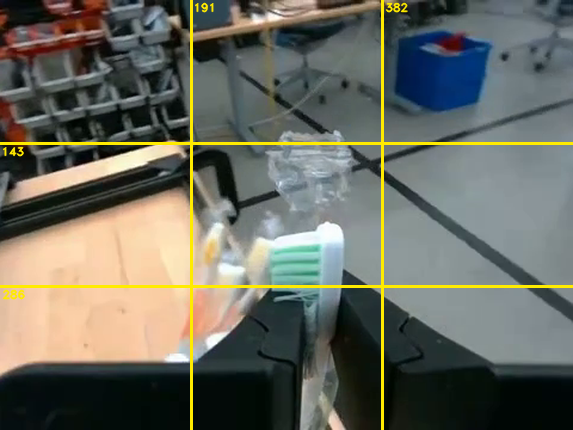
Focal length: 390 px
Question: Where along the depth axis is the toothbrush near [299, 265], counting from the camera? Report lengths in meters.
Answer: 0.09 m

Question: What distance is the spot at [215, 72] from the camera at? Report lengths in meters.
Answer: 3.97 m

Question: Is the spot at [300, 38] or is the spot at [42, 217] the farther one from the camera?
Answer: the spot at [300, 38]

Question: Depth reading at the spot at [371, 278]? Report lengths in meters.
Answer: 1.57 m

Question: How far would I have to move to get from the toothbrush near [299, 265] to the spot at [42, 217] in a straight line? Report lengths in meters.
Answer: 0.61 m

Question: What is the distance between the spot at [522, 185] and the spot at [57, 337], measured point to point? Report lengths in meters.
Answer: 2.18 m

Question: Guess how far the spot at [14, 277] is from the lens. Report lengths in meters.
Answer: 0.49 m

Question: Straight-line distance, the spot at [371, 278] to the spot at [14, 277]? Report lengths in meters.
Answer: 1.30 m

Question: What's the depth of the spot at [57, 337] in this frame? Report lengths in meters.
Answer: 0.41 m

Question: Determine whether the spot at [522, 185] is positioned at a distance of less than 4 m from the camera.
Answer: yes

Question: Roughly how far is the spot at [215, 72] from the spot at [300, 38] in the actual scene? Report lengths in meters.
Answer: 1.37 m

